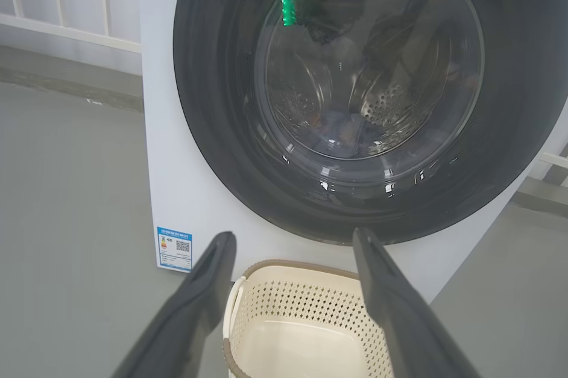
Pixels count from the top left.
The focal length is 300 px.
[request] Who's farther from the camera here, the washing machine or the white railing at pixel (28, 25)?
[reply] The white railing
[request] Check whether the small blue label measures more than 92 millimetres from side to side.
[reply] Nope
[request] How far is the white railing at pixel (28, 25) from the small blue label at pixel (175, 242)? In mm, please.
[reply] About 961 millimetres
